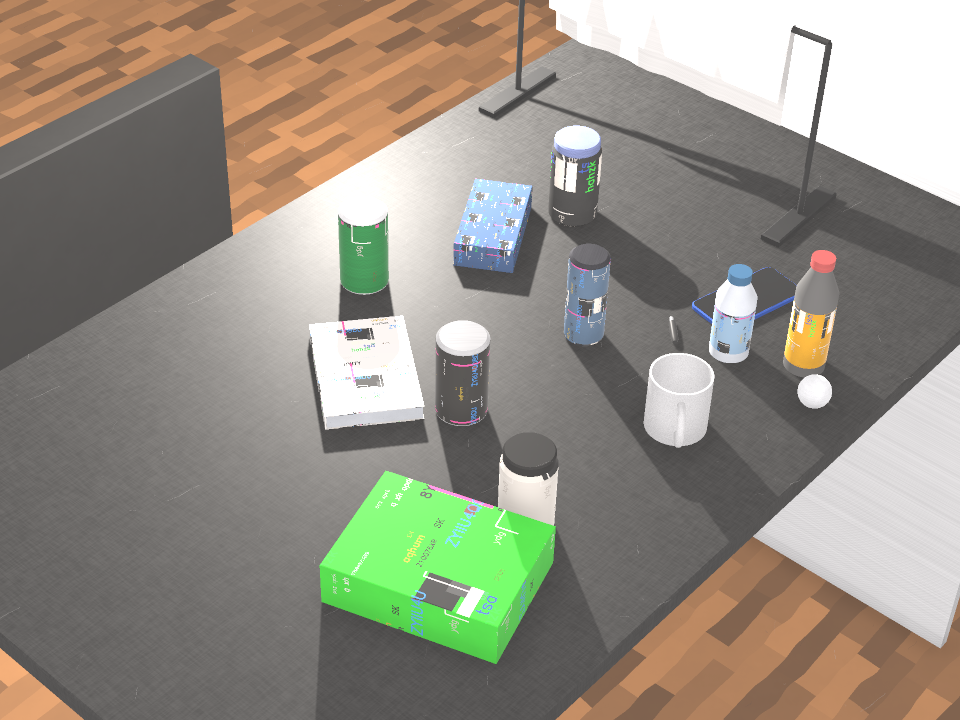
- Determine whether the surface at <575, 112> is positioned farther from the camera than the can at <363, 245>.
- yes
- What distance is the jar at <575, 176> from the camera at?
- 2.44 m
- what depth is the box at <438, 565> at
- 1.92 m
